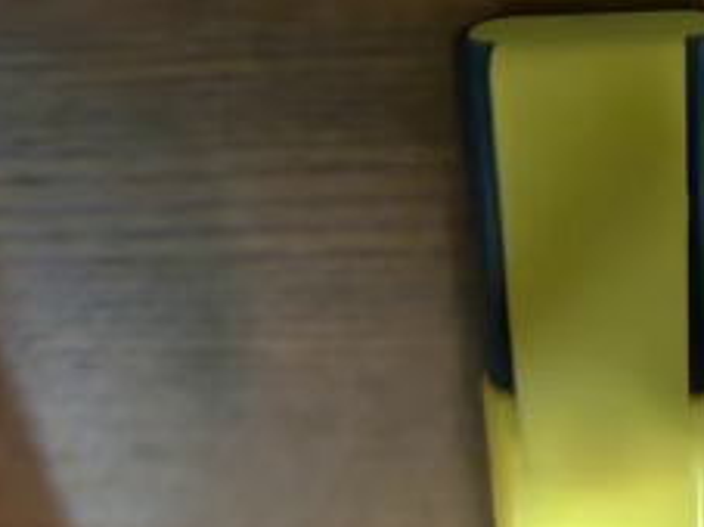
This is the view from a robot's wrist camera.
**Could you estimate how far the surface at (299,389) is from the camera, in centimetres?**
Approx. 12 centimetres.

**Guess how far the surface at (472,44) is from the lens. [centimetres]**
Approx. 8 centimetres.

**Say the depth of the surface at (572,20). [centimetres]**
Approx. 9 centimetres.

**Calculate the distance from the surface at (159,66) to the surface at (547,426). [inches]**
Approx. 2 inches.

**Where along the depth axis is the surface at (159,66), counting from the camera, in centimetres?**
Approx. 10 centimetres.

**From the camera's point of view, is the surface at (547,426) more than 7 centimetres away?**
Yes.

